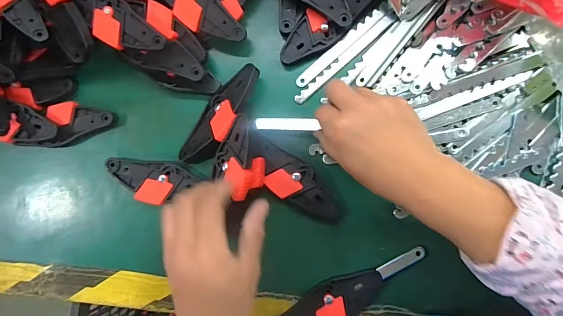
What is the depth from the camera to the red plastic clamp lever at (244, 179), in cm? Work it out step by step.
Opposite edges: (235, 157), (235, 201)
True size parallel to the image plane ≈ 4.5 cm
Size in the image = 201 - 157 = 44 px
Focal length ≈ 350 px
Distance = focal length × true size / size in the image = 350 × 4.5 / 44 = 35.8 cm
